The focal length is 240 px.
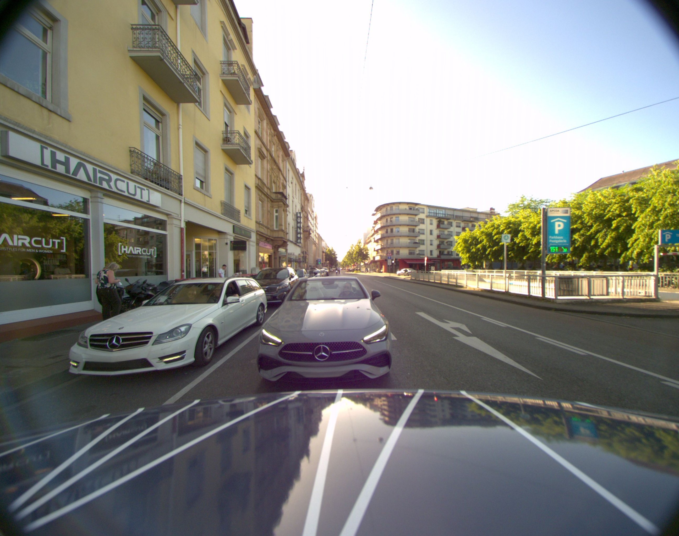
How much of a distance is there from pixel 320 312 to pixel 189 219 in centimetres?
982

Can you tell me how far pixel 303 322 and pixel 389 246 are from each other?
194ft

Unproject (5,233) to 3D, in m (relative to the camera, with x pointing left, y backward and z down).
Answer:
(11.96, -8.49, -1.33)

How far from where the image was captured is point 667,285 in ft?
46.5

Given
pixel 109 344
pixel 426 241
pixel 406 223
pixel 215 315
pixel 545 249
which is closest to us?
pixel 109 344

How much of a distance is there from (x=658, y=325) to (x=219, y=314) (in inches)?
458

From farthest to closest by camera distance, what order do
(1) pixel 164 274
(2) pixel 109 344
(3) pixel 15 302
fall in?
(1) pixel 164 274 → (3) pixel 15 302 → (2) pixel 109 344

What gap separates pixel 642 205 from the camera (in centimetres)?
1527

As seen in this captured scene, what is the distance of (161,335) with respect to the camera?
352 cm

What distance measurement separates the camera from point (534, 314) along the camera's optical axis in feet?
28.4

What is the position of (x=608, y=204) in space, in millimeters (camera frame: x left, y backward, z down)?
(-19613, -17464, -4887)

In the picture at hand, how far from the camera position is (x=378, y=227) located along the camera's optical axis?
213 ft

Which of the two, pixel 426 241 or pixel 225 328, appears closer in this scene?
pixel 225 328

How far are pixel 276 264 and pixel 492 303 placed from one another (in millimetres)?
20243

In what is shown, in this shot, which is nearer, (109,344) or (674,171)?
(109,344)

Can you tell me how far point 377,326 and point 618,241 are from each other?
2394 centimetres

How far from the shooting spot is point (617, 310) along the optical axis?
8350mm

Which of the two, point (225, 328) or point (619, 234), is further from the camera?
point (619, 234)

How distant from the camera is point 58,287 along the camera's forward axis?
5.87 m

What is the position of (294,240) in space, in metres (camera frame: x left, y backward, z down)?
(6.95, -35.66, -4.49)

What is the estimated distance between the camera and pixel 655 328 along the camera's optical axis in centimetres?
659

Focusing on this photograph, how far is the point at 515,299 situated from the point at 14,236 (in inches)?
811

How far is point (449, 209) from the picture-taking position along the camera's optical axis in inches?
2652
